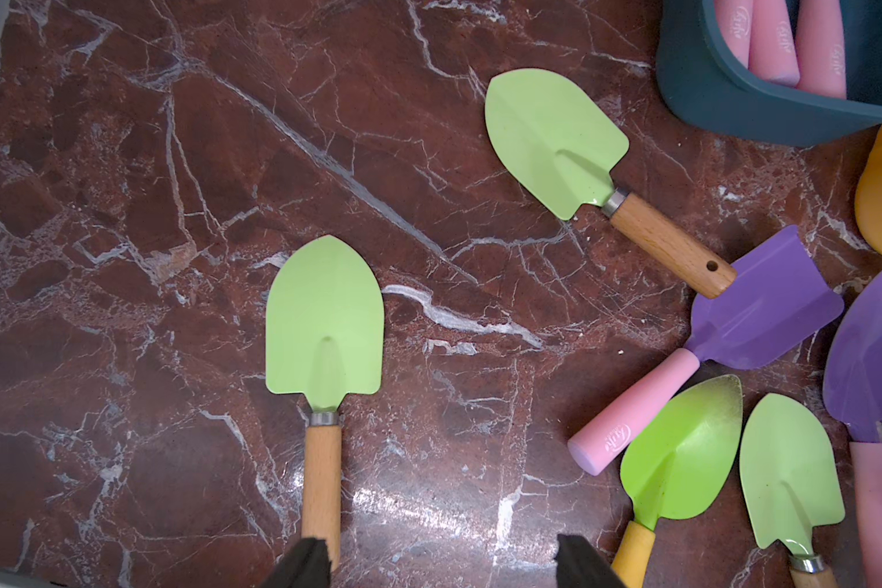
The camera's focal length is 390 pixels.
In the photo, is the purple shovel located at [873, 371] right or left of the green shovel located at [560, 146]?
right
When the purple shovel located at [873, 371] is moved to the green shovel located at [560, 146], is the motion up or down in the image?
up
do the fingertips overshoot the purple shovel located at [873, 371] when the gripper goes 400 mm forward? Yes or no?
yes
